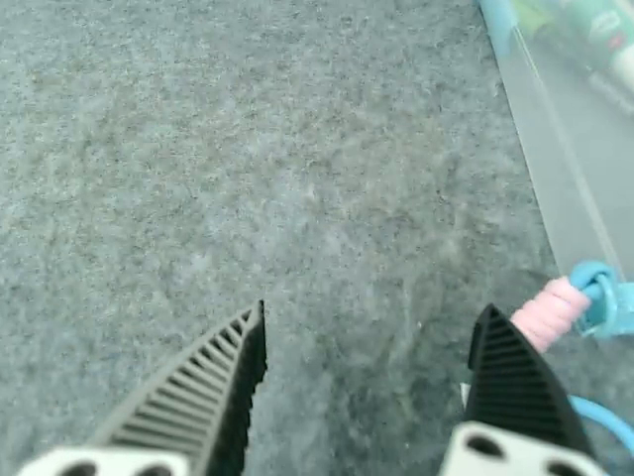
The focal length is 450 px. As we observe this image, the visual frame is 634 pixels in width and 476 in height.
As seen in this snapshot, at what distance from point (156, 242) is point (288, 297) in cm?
6.6

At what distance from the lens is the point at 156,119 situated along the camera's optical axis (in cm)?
23.7

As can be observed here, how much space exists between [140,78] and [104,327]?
144mm

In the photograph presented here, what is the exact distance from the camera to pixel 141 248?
0.199 metres

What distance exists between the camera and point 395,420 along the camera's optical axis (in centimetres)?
16.1

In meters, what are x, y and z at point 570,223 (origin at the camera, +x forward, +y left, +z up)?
(0.196, -0.111, 0.006)

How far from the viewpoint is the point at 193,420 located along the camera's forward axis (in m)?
0.083

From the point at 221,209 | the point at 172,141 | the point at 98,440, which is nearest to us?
the point at 98,440

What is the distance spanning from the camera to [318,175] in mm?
215

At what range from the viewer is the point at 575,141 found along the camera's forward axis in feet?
0.716

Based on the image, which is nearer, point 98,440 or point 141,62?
point 98,440

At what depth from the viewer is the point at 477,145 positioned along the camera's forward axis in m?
0.220

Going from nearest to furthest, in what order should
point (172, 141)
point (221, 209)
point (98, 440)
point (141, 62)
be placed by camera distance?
point (98, 440), point (221, 209), point (172, 141), point (141, 62)

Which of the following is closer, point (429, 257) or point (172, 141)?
point (429, 257)

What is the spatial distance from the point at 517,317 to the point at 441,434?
4.9 cm

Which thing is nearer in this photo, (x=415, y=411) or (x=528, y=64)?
(x=415, y=411)

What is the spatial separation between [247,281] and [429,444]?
9.3cm

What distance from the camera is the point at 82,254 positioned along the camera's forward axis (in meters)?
0.199

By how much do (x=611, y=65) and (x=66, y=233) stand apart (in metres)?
0.292

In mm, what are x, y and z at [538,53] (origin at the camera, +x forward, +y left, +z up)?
(249, -124, 102)

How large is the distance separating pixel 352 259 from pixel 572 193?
0.105 m

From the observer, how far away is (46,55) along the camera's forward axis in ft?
0.871

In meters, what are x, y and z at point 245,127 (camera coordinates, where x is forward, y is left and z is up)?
(0.231, 0.036, 0.057)
